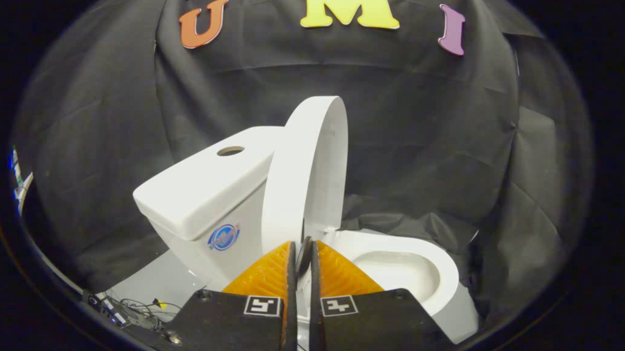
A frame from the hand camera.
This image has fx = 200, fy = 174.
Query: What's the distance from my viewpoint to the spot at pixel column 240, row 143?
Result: Looking through the camera, the spot at pixel column 240, row 143 is about 365 mm away.
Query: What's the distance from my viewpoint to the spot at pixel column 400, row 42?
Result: Looking through the camera, the spot at pixel column 400, row 42 is about 546 mm away.
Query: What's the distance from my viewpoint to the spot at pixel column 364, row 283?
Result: Looking through the camera, the spot at pixel column 364, row 283 is about 90 mm away.
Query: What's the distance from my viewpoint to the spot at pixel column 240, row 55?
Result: Looking through the camera, the spot at pixel column 240, row 55 is about 718 mm away.
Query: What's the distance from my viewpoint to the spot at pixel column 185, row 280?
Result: Looking through the camera, the spot at pixel column 185, row 280 is about 732 mm away.
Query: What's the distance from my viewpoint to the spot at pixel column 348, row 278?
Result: Looking through the camera, the spot at pixel column 348, row 278 is about 96 mm away.
